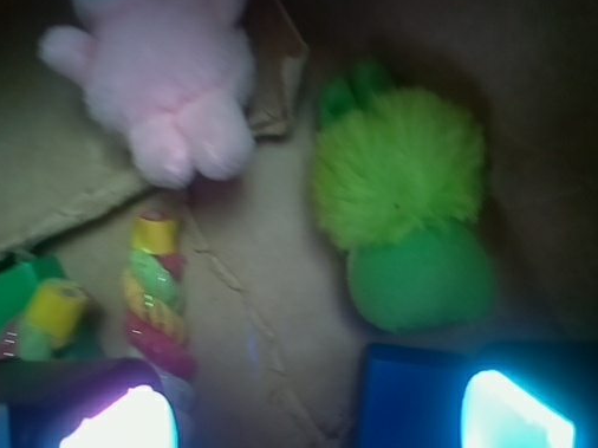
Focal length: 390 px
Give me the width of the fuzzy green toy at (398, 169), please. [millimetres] 46 mm
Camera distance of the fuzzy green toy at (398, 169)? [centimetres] 10 cm
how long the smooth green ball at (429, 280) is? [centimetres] 4 cm
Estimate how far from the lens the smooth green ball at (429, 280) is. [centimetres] 10 cm
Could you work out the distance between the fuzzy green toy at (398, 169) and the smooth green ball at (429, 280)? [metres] 0.03 m
